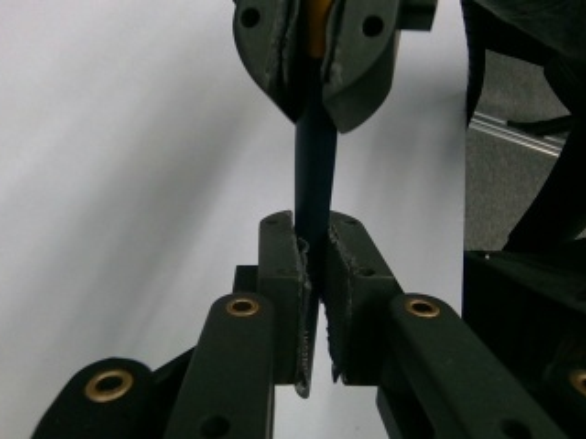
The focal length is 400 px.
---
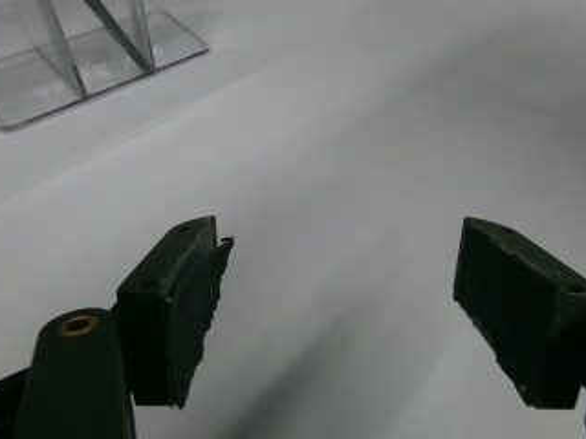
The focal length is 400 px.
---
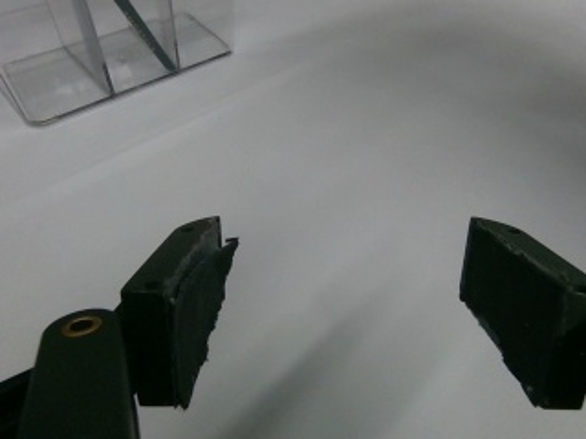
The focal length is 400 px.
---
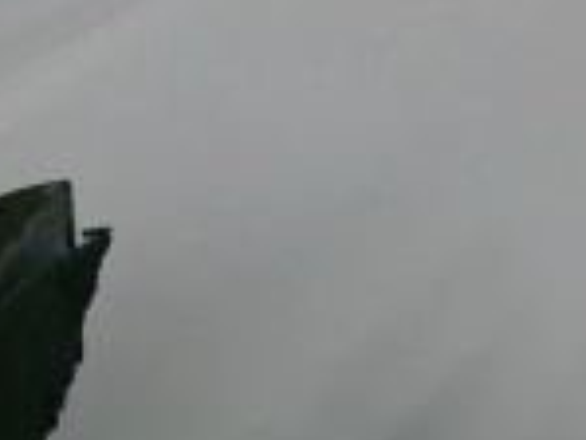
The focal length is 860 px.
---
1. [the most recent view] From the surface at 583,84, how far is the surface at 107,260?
140 mm
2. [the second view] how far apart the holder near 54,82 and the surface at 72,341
183 mm
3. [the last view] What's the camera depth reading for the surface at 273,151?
216 mm
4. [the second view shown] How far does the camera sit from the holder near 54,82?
201 mm
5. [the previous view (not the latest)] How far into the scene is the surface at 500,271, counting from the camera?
83 mm
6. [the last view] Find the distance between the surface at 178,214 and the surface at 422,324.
62 mm
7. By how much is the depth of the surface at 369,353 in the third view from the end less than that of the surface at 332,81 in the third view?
100 mm
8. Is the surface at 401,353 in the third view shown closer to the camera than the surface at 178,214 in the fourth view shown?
Yes
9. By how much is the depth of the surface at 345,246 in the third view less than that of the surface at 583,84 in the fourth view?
51 mm
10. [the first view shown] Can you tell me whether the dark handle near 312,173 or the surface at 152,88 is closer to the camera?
The dark handle near 312,173
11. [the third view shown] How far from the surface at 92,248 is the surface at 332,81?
173 mm
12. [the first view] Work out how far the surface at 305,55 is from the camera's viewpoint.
92 mm
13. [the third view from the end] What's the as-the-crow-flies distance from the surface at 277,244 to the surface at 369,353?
62 mm
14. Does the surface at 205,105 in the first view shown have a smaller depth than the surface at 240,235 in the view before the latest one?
No
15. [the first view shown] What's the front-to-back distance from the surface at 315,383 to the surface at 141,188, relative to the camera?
36 mm
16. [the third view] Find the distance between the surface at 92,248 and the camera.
174 mm
